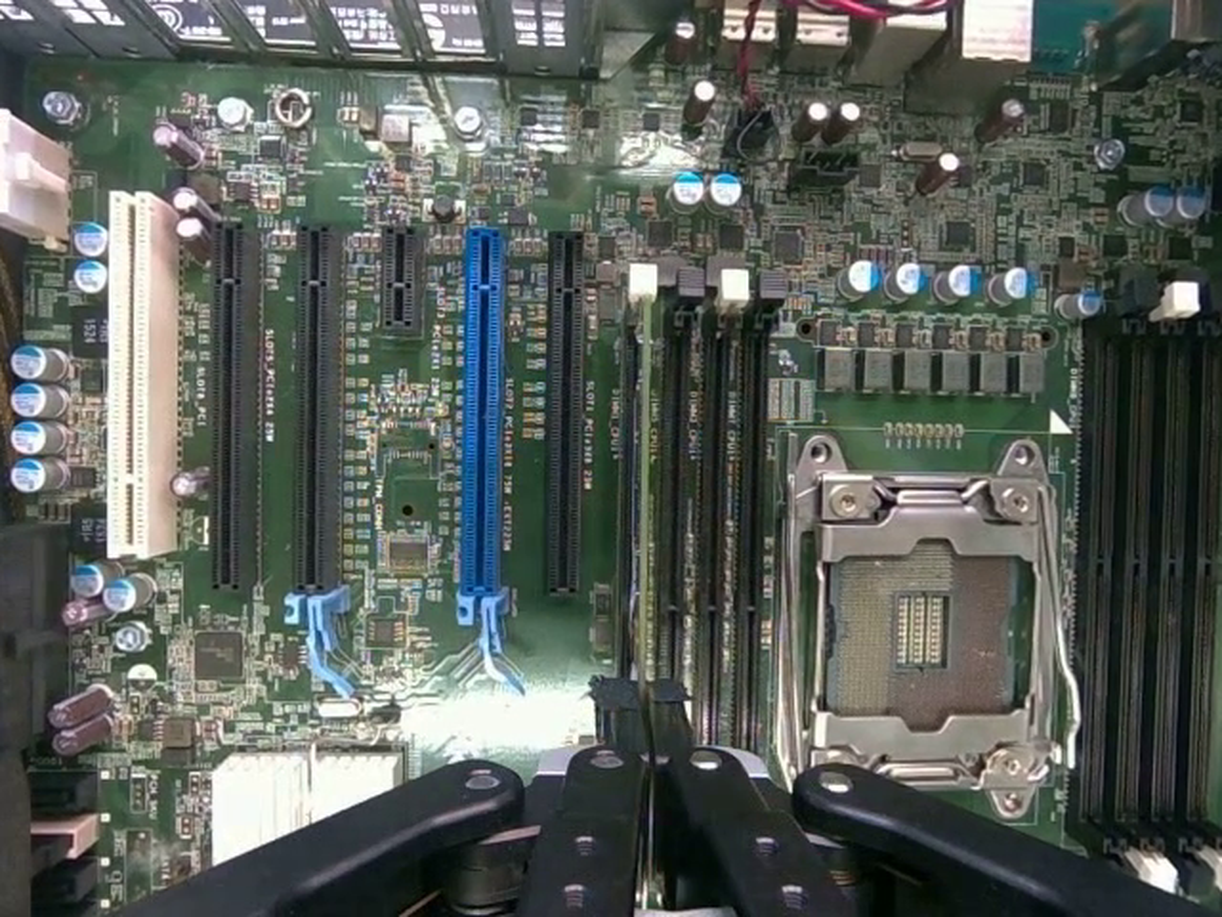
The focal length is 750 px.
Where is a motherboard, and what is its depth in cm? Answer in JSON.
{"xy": [482, 400], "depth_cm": 19.1}
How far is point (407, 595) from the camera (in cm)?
19.4
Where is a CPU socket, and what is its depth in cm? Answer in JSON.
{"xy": [923, 654], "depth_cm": 20.0}
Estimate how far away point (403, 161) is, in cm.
19.2
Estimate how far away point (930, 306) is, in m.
0.201
